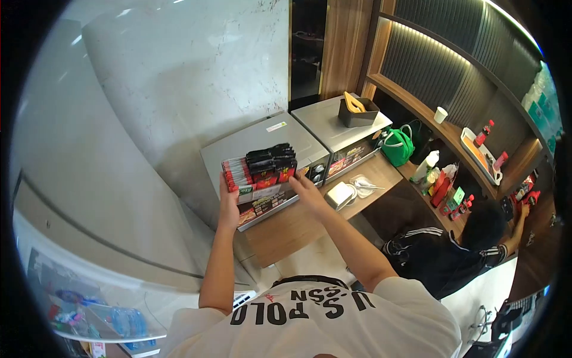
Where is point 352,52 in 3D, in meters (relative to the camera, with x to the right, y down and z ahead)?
(0.359, -0.719, 0.821)

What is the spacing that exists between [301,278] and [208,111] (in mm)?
779

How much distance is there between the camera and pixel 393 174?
1.053m

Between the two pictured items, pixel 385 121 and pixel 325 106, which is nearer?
pixel 385 121

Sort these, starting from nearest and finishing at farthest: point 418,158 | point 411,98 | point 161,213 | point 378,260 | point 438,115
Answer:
1. point 378,260
2. point 161,213
3. point 438,115
4. point 411,98
5. point 418,158

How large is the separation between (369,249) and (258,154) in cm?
38.2

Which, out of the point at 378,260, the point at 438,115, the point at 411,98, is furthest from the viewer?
the point at 411,98

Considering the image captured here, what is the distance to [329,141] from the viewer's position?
31.39 inches

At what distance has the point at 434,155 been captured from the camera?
0.863 metres

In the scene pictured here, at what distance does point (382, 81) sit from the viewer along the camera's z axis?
0.918 m

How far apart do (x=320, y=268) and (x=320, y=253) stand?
0.769 ft

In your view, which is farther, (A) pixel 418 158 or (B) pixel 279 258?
(A) pixel 418 158

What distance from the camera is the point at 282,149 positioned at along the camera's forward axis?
52.2cm

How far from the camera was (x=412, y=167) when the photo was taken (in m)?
1.093

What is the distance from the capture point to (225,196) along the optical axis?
0.434 meters

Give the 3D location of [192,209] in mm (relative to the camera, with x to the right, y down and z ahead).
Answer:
(-610, 196, 1018)

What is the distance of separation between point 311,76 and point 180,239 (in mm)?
1857

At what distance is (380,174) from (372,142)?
220 mm

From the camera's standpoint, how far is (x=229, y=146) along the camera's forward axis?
6.890ft

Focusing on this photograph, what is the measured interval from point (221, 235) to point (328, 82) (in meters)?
0.951

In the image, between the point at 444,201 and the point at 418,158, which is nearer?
the point at 444,201

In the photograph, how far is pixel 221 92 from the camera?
0.686 m

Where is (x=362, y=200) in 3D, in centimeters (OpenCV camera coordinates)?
(39.7, 12.3, 94.2)
